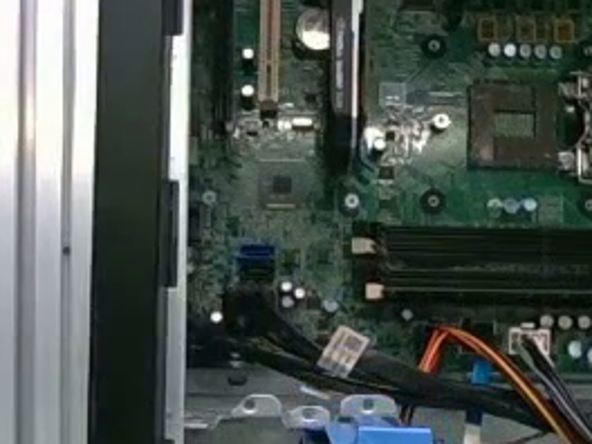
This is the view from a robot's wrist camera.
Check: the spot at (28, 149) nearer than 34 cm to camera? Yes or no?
No

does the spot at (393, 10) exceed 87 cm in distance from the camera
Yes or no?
No

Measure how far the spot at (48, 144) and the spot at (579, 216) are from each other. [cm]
25.9 cm

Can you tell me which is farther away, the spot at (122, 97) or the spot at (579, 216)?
The spot at (579, 216)

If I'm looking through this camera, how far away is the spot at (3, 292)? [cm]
43.2 cm

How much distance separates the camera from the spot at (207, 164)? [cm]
42.4 cm

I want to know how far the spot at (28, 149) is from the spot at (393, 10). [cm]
18.9 cm

